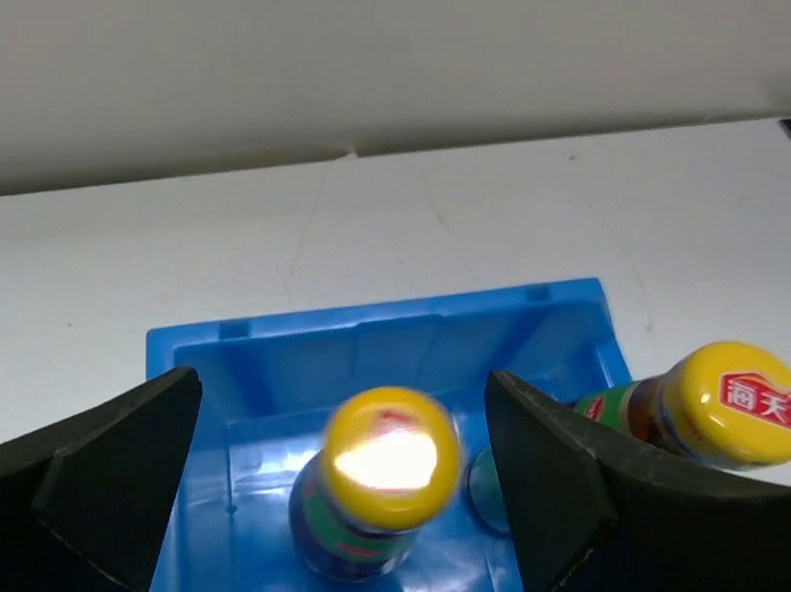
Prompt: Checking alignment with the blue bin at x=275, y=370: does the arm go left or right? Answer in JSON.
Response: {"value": "left"}

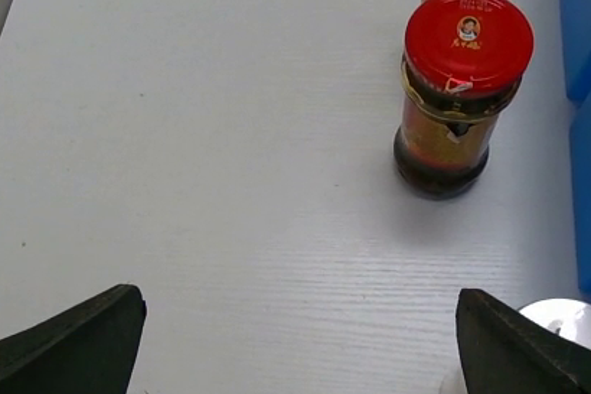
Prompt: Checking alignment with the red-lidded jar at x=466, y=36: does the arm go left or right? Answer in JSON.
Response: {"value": "right"}

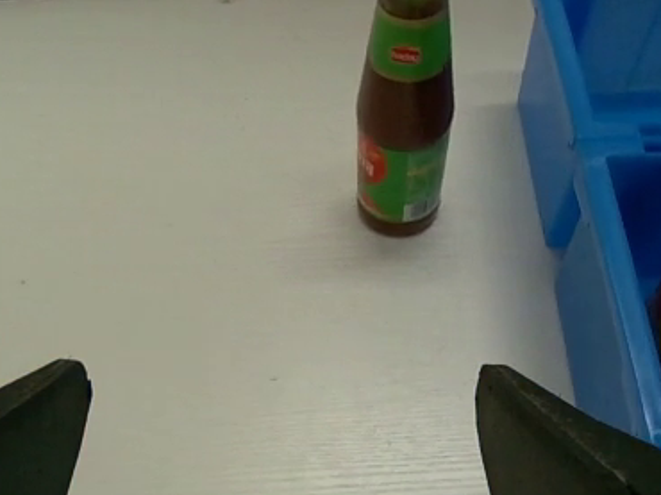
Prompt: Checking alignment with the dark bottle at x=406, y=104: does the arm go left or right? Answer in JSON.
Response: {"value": "right"}

